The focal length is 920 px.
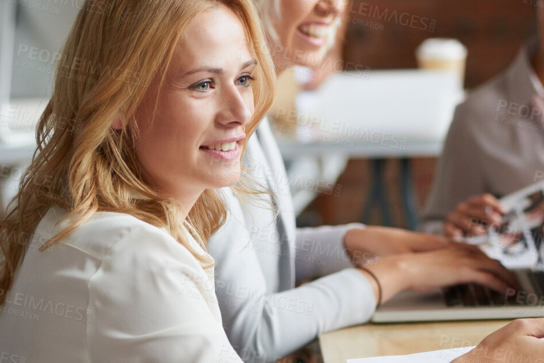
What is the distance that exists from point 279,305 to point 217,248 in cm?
12

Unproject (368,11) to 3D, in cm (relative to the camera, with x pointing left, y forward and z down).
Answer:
(-43, 409, -76)

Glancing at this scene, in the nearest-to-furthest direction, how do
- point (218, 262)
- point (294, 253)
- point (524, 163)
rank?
point (218, 262) → point (294, 253) → point (524, 163)

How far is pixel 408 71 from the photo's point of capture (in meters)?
4.09

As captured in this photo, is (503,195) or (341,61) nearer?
(503,195)

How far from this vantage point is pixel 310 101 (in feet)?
8.93

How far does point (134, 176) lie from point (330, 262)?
61 centimetres

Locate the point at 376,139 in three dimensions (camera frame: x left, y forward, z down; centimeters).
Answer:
(-30, 262, -12)

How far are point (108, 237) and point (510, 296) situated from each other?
686 mm

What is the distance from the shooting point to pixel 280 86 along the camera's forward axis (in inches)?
95.5

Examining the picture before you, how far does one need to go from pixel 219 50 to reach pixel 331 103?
160 cm

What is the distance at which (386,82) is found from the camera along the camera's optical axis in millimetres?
2625

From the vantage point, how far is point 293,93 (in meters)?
2.60

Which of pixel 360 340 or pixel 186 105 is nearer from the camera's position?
pixel 186 105

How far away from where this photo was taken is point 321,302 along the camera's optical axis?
4.18ft

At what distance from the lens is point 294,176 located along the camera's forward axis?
113 inches

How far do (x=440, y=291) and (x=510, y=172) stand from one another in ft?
1.97

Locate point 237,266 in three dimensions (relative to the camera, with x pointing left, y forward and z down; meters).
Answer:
(0.05, 1.22, 0.11)

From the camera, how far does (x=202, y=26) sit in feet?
3.33

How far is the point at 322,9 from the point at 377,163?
57.5 inches

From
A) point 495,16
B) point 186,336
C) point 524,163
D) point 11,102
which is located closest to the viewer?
point 186,336

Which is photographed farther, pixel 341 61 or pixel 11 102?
pixel 341 61

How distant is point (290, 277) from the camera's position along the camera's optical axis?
56.6 inches
